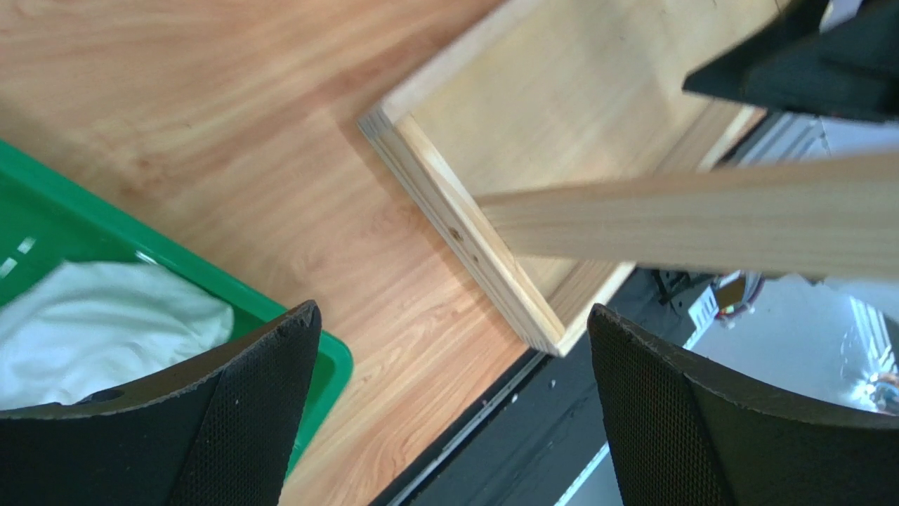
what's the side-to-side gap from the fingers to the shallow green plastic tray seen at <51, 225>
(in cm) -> left 22.0 centimeters
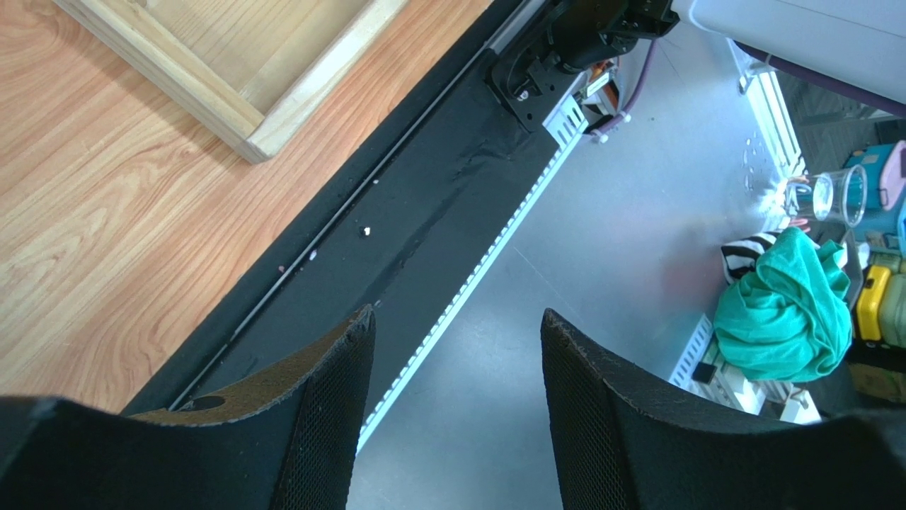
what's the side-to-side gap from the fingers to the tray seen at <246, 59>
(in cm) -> left 13.6 centimeters
